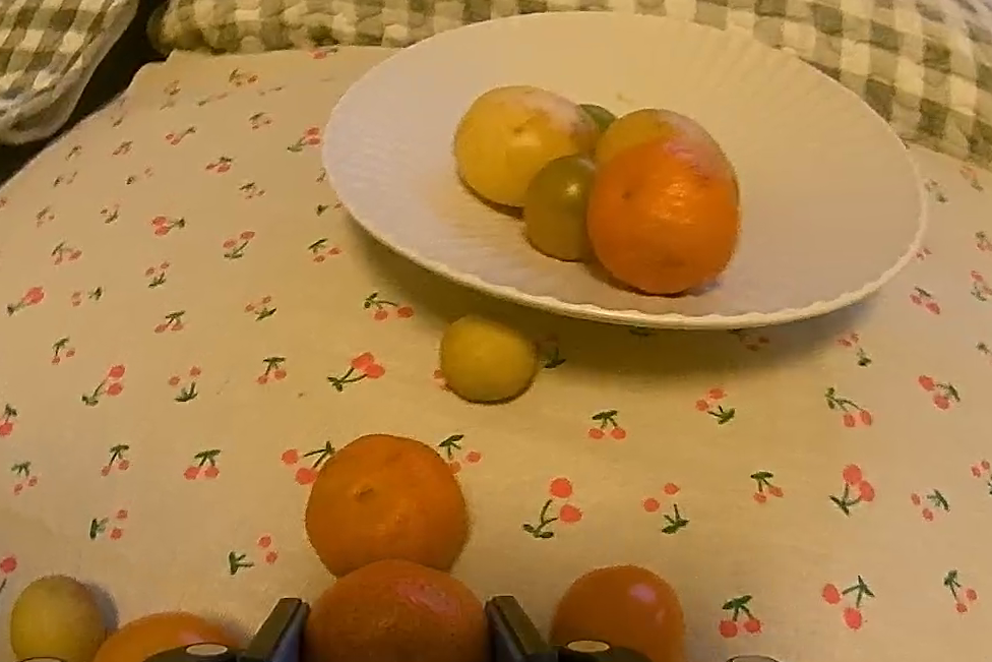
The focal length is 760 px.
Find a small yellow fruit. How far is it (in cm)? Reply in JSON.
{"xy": [489, 362], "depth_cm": 20.7}
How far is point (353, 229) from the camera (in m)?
0.28
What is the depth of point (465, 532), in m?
0.18
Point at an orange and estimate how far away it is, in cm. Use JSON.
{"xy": [381, 500], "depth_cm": 16.9}
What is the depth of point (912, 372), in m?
0.21
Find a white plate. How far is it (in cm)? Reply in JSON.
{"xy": [833, 201], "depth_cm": 22.2}
